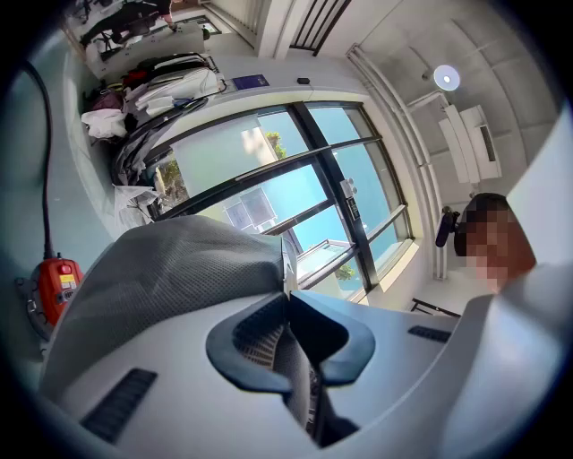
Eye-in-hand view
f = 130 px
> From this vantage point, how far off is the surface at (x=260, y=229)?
160.0 centimeters
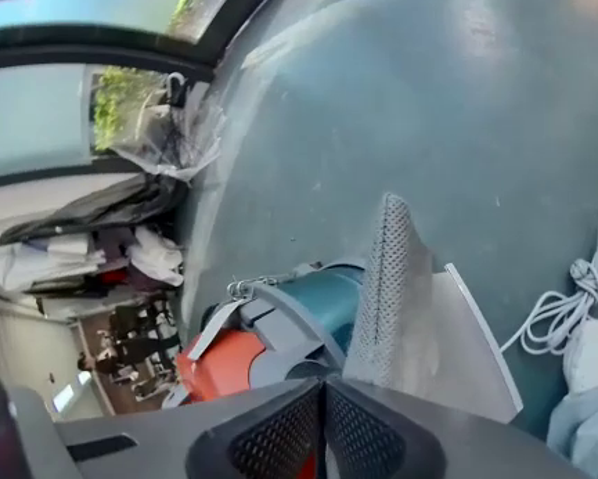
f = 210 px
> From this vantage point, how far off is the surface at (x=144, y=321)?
296.9 centimeters
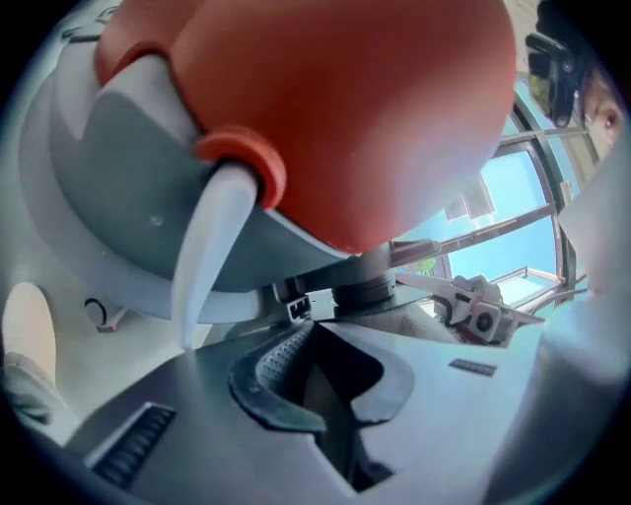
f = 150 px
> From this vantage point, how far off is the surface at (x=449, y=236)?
100.8 centimeters
